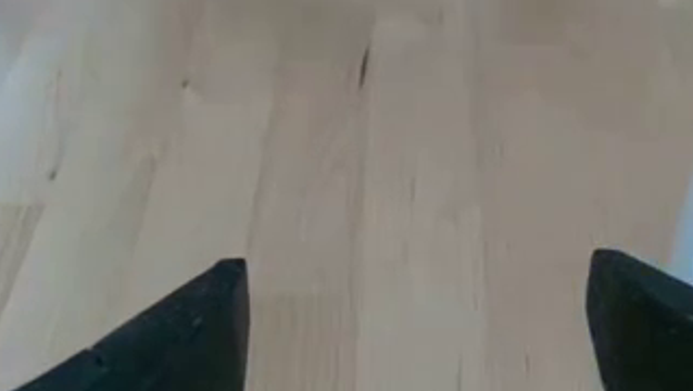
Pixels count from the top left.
distance camera point (535,194)
In cm, please. Don't use digits.
Answer:
twenty-nine centimetres
Quick one: depth of point (74,11) (cm)? Don't use digits.
Answer:
thirty-nine centimetres
Which one's further back, point (124,16) or point (481,179)?
Answer:
point (124,16)
